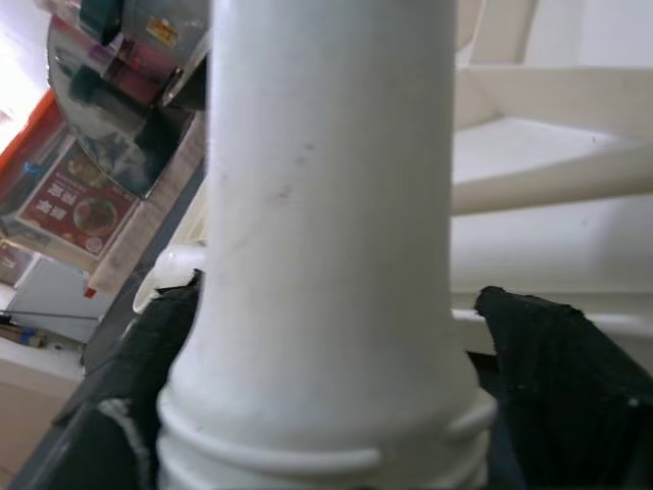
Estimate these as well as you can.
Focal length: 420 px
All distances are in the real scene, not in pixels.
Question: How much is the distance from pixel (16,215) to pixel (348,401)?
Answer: 101 cm

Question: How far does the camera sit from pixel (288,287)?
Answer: 5 cm

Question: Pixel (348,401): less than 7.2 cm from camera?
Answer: yes

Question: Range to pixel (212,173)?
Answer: 6 cm

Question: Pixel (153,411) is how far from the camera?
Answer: 6 cm

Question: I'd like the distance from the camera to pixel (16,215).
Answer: 84 cm

